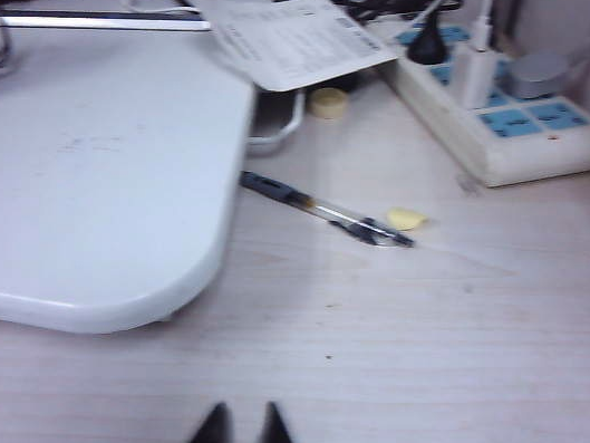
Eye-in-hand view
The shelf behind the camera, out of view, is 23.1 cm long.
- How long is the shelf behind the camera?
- 23.1 cm
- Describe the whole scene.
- A pale desktop holds a large white board or tray with a rounded corner on the left and a pen lying beside it. A printed sheet and some clutter are at the top, and a power strip with things plugged in is at the upper right. Two dark, blurry gripper tips show at the bottom edge.
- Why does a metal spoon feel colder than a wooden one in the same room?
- Metal conducts heat away from your hand faster than wood does.
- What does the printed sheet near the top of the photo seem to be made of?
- It seems to be made of paper.
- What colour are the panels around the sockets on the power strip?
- Blue
- Do you think the paper sheet located at [289, 42] or the pen located at [323, 210] is closer to the camera?
- The pen.
